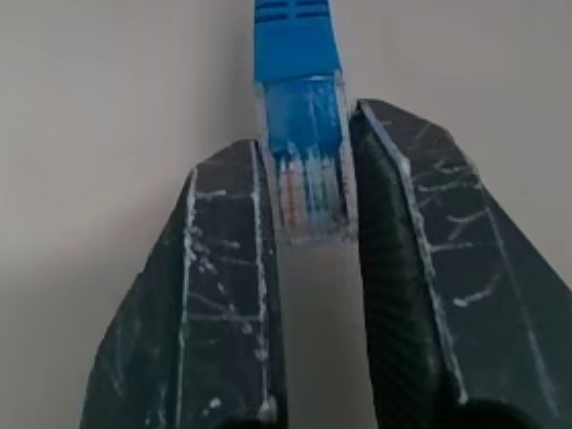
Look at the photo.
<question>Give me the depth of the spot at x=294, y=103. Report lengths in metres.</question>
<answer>Maybe 0.093 m.</answer>
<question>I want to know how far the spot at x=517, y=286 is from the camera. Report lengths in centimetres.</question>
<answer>The depth is 6.8 cm.</answer>
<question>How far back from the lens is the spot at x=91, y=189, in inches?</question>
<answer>It's roughly 4.1 in from the lens.</answer>
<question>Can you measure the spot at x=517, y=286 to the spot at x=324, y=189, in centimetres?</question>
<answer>Looks like 3.1 cm.</answer>
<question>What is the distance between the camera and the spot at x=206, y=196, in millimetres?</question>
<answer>76 mm from the camera.</answer>
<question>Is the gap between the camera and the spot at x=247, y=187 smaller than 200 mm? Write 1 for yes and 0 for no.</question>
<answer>1</answer>
